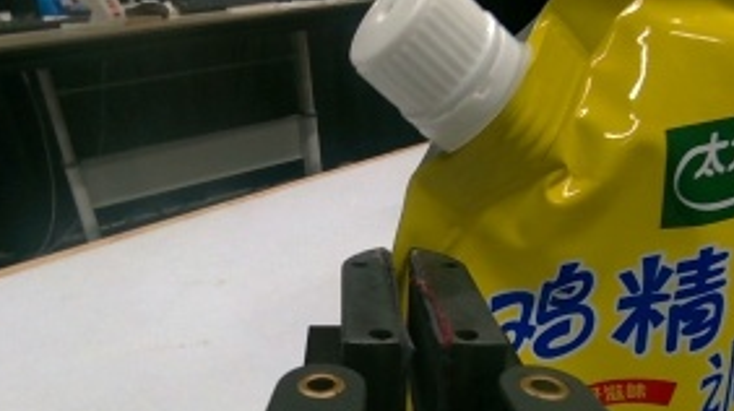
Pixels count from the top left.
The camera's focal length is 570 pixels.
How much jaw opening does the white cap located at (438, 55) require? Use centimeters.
2.9 centimeters.
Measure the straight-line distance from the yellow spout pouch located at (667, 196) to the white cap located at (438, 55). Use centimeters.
4.7 centimeters.
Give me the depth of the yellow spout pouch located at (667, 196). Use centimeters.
9.9 centimeters.
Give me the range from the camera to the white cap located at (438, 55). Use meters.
0.092 meters.
